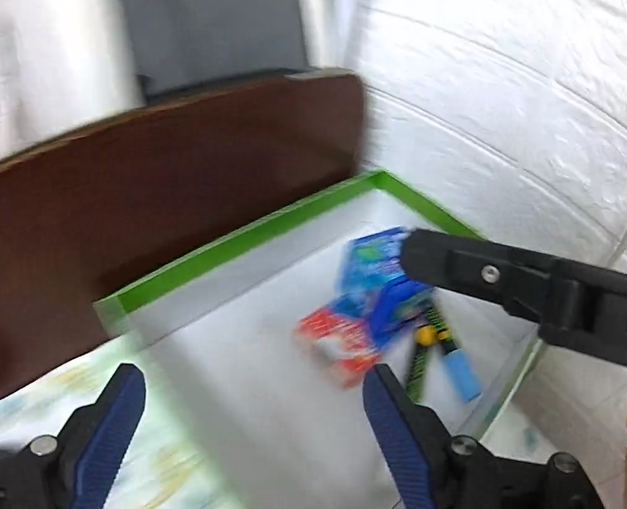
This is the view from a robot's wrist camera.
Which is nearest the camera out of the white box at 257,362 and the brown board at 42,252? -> the brown board
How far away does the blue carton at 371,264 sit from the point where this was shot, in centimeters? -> 25.2 centimeters
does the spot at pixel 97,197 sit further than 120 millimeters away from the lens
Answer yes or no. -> yes
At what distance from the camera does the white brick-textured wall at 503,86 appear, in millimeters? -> 239 millimeters
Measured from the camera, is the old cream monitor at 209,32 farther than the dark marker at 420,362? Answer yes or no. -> no
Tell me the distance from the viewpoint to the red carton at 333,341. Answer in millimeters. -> 267 millimeters
